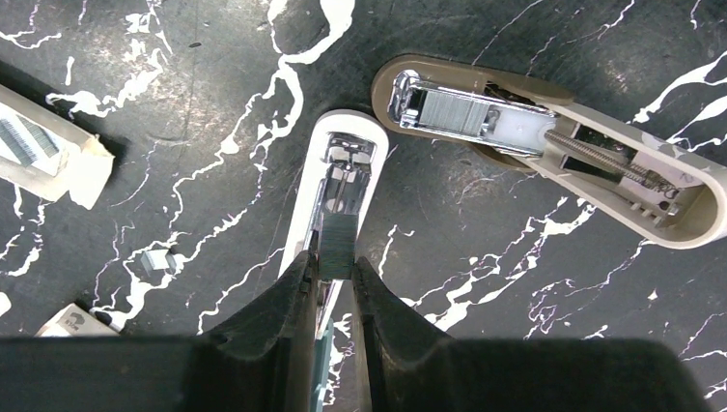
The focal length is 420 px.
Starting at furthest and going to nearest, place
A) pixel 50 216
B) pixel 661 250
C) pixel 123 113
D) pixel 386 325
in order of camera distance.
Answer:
pixel 661 250 > pixel 50 216 > pixel 123 113 > pixel 386 325

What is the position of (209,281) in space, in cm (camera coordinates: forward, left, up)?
(20.5, 7.7, -3.8)

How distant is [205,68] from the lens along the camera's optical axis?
15.0 cm

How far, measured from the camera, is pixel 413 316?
89 millimetres

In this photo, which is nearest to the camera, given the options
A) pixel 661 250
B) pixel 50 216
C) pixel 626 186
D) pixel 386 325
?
pixel 386 325

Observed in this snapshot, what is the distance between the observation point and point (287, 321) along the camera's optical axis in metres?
0.084

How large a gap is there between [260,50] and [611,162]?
121mm

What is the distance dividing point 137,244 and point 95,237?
0.020m

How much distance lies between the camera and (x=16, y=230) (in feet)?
0.607

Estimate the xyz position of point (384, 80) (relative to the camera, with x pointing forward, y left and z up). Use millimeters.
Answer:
(148, -7, 44)

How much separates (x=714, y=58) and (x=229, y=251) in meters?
0.208

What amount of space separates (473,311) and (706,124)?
5.01 inches

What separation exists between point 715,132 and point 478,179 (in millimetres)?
93

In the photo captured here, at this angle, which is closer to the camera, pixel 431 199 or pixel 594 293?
pixel 431 199

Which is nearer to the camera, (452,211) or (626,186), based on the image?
(626,186)

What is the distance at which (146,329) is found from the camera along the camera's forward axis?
0.222 metres

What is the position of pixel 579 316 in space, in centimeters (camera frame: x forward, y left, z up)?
(22.6, -11.4, -5.9)

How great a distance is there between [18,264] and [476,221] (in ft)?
0.732

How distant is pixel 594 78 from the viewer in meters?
0.159

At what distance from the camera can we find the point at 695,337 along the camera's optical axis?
237mm

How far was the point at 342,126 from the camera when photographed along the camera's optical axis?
15.4cm

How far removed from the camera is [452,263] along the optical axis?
204 millimetres
